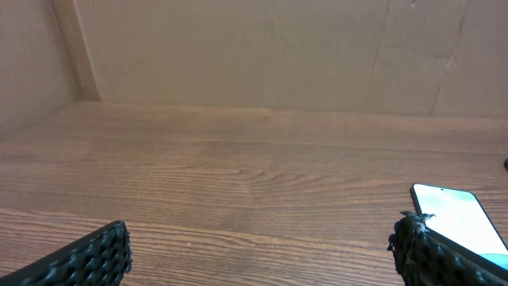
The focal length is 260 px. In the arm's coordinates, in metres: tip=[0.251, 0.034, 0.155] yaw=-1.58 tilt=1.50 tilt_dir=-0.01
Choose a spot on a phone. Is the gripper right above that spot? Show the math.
Phone: at (461, 222)
Going straight down, the gripper lands: below the image
Gap right in the image: about 0.245 m
Gap up in the image: about 0.148 m
Image right, in the arm's axes = (cos(yaw), sin(yaw)) = (cos(-1.58), sin(-1.58)) = (-0.009, -1.000)
Image up, in the arm's axes = (-sin(yaw), cos(yaw)) = (1.000, -0.009)
Move = gap right * image right + gap up * image up = 0.245 * (-0.009, -1.000) + 0.148 * (1.000, -0.009) = (0.146, -0.246) m
New position = tip + move = (0.251, 0.034) + (0.146, -0.246) = (0.397, -0.212) m
Distance to move = sqrt(0.146^2 + (-0.246)^2) = 0.286 m
Lined up (within 0.02 m)? 0.286 >= 0.02, so no
